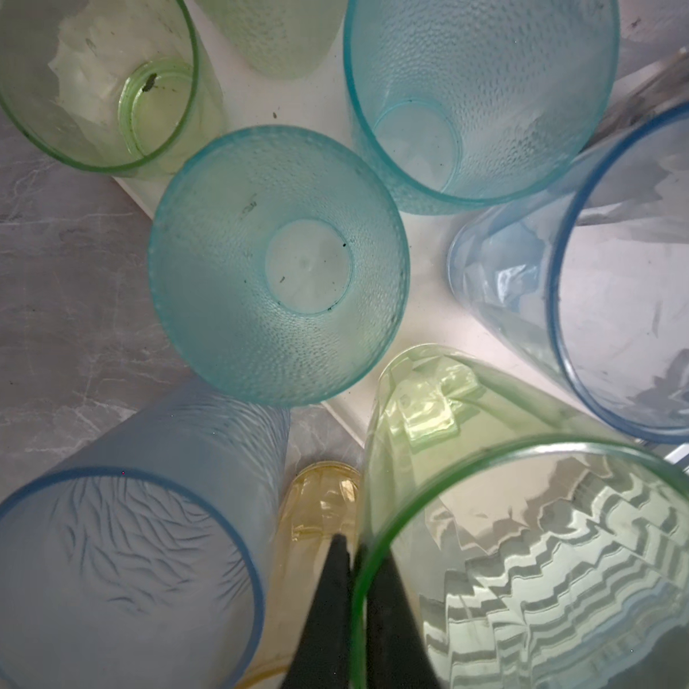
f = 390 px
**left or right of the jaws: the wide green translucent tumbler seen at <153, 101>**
Left.

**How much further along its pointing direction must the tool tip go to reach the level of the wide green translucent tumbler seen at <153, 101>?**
18 centimeters.

